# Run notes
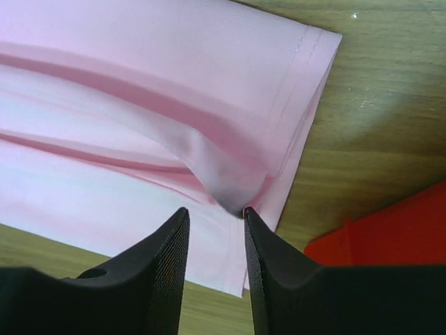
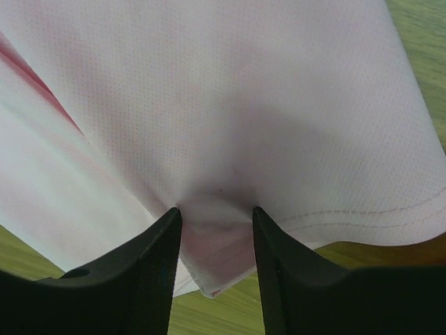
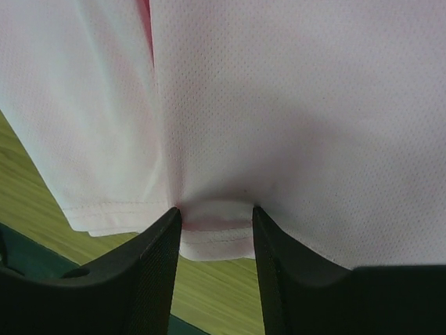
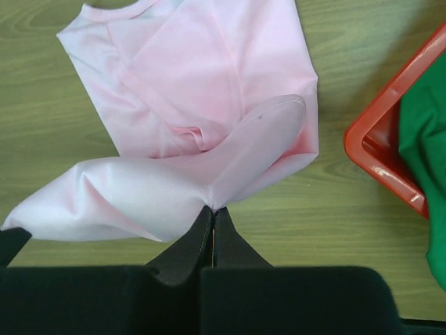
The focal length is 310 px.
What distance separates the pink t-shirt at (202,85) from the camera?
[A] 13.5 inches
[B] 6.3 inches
[A]
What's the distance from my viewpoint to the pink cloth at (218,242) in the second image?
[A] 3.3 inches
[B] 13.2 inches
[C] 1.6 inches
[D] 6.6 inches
[D]
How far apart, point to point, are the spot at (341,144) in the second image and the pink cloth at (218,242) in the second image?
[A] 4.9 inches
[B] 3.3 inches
[B]
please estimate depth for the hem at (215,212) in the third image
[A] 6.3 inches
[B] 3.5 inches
[A]
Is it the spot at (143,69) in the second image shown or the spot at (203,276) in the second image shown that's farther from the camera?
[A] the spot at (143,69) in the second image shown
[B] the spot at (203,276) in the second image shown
[B]
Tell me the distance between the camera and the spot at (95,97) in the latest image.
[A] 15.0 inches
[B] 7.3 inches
[A]
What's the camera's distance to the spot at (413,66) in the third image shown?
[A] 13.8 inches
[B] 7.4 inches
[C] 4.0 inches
[C]
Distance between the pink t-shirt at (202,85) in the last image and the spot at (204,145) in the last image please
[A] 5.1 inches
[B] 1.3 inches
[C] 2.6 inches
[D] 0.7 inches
[C]
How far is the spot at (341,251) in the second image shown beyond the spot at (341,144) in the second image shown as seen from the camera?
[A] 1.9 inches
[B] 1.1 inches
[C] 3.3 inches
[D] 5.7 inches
[B]
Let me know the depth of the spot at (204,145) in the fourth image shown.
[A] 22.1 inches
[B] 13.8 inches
[B]
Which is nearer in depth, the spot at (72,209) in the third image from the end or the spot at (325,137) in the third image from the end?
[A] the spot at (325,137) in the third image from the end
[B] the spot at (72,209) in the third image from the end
[A]
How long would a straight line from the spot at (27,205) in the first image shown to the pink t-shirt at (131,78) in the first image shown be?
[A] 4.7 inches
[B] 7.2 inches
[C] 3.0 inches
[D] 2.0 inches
[B]
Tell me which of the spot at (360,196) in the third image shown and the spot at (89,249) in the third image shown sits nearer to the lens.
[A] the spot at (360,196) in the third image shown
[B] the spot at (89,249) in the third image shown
[A]
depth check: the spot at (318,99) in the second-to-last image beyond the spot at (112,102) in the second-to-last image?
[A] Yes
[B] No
[B]
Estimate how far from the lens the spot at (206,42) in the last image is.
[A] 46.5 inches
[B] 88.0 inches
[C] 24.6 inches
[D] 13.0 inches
[D]
